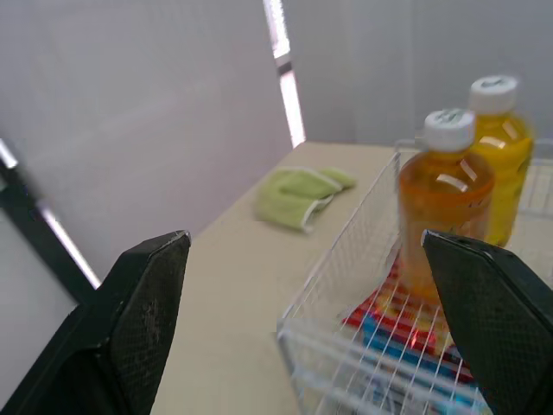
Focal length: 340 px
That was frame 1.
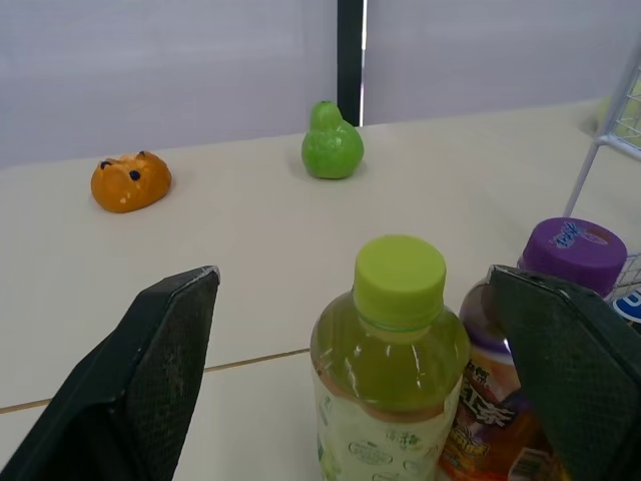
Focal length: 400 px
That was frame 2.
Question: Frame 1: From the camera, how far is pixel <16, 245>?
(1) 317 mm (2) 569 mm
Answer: 2

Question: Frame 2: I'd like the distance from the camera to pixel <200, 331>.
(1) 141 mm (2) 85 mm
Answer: 2

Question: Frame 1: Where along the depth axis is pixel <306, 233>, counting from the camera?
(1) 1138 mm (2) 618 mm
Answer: 2

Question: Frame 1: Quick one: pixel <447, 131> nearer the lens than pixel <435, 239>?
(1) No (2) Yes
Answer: 1

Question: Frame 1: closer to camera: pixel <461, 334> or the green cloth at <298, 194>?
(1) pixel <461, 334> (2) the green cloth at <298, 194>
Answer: 1

